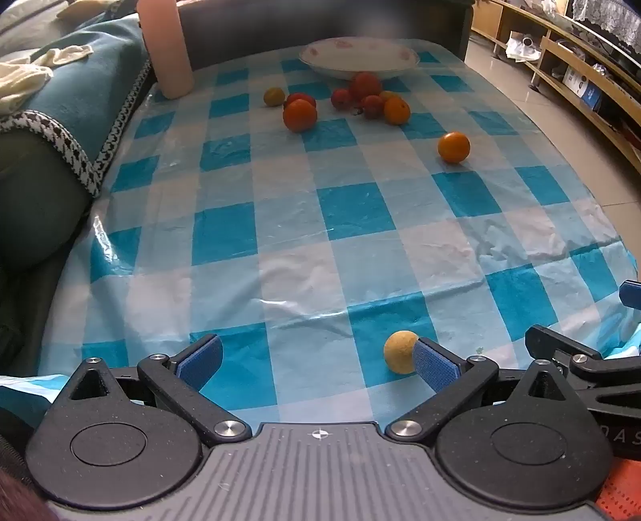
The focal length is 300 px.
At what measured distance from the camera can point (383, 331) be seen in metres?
0.196

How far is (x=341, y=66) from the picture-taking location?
387 millimetres

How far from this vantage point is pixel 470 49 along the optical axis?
1285 millimetres

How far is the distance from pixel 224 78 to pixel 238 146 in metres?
0.224

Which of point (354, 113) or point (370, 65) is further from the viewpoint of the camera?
point (370, 65)

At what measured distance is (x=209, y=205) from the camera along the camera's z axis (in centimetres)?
25.8

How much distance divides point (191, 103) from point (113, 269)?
291mm

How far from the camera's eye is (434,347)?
12.1cm

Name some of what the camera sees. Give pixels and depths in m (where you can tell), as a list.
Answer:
- blue checked tablecloth [321, 225]: 0.242 m
- small tan-yellow fruit [400, 352]: 0.170 m
- teal blanket [80, 92]
- tall pink cylinder [166, 48]: 0.303 m
- white floral plate [361, 60]: 0.397 m

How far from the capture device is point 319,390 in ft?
0.584

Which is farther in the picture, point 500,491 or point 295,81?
point 295,81

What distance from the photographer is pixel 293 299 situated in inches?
8.29

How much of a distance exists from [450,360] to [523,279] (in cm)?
16.0

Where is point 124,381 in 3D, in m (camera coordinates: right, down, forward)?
(-0.067, 0.037, 0.081)

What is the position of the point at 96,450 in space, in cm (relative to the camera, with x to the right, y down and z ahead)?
(-4.8, 3.8, 4.2)

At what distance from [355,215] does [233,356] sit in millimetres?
147

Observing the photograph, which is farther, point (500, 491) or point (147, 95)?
point (147, 95)

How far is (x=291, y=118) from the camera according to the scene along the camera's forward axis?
0.289m
